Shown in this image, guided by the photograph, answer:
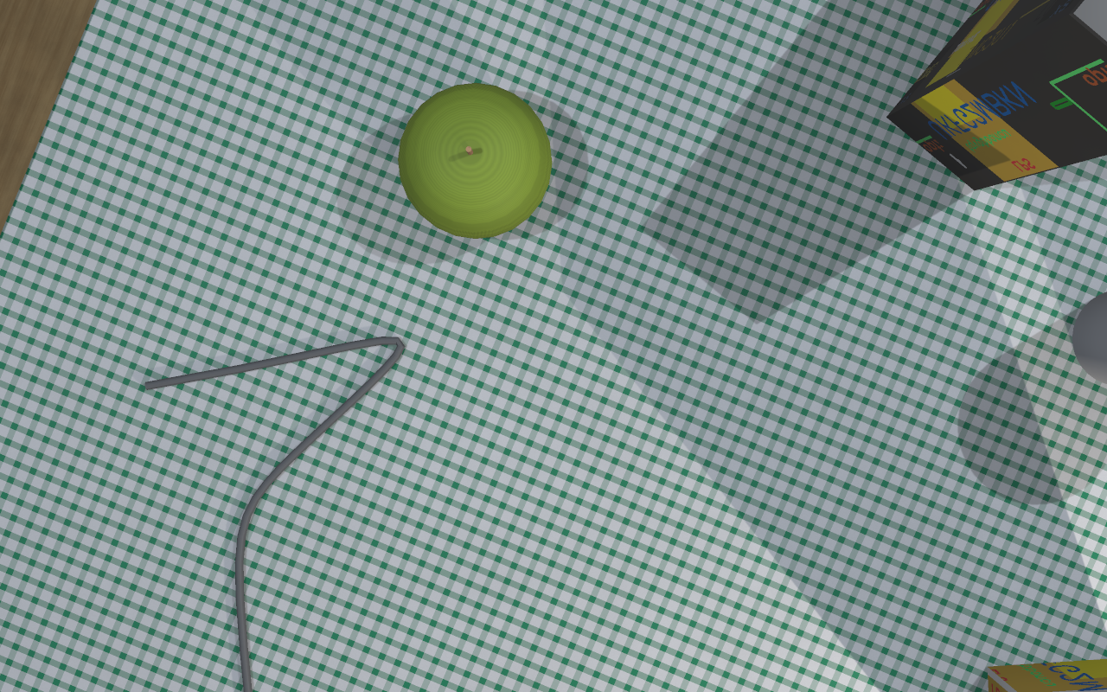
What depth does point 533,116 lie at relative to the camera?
0.526 metres

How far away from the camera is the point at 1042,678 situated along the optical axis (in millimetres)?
560

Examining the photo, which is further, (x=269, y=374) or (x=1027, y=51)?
(x=269, y=374)

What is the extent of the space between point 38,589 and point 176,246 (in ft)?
0.623

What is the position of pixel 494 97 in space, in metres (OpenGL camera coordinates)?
(-0.027, 0.113, -0.517)

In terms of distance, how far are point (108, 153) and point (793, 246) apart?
13.78 inches

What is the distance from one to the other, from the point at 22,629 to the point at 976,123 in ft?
1.727

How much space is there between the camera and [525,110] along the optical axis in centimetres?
52.3

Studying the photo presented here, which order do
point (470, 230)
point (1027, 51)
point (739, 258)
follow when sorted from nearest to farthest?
1. point (1027, 51)
2. point (470, 230)
3. point (739, 258)

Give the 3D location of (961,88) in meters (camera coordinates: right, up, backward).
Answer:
(0.172, 0.108, -0.478)

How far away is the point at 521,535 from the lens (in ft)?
1.906

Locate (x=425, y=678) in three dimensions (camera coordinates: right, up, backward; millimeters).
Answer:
(-66, -171, -584)

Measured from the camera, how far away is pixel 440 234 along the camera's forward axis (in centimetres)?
57.5

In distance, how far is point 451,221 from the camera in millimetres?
524

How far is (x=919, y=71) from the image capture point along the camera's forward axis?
572 millimetres

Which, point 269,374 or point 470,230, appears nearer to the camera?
point 470,230

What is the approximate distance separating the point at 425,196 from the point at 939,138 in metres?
0.247

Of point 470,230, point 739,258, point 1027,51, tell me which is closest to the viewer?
point 1027,51

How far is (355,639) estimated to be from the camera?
58.3cm

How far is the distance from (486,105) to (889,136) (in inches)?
8.23

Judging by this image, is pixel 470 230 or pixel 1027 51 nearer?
pixel 1027 51

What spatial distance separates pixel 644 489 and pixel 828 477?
9.4 cm

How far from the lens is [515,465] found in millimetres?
580
